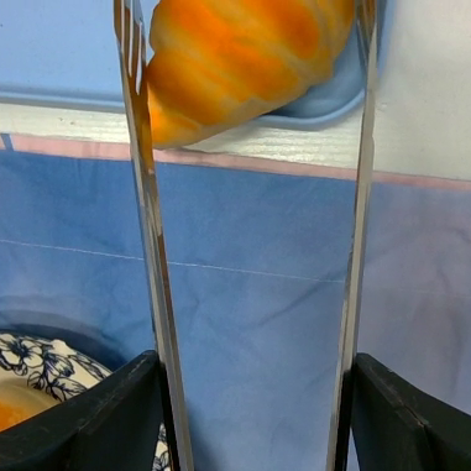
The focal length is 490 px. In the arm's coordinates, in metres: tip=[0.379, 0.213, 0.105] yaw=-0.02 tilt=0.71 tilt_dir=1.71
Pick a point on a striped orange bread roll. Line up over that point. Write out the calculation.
Striped orange bread roll: pixel (235, 59)
Spot straight below the gripper: (284, 305)
Gap right in the picture ≈ -0.013 m
Gap up in the picture ≈ 0.103 m
Picture right, in the arm's axes = (cos(yaw), sin(yaw)) = (cos(-0.02), sin(-0.02)) = (1.000, -0.020)
Picture up, in the arm's axes = (-sin(yaw), cos(yaw)) = (0.020, 1.000)
Move = gap right * picture right + gap up * picture up = -0.013 * (1.000, -0.020) + 0.103 * (0.020, 1.000) = (-0.011, 0.103) m
Goal = tip + move = (0.379, 0.213) + (-0.011, 0.103) = (0.368, 0.316) m
Length of the move = sqrt((-0.011)^2 + 0.103^2) = 0.104 m
Lined up before the move (within 0.02 m)? 0.104 >= 0.02, so no
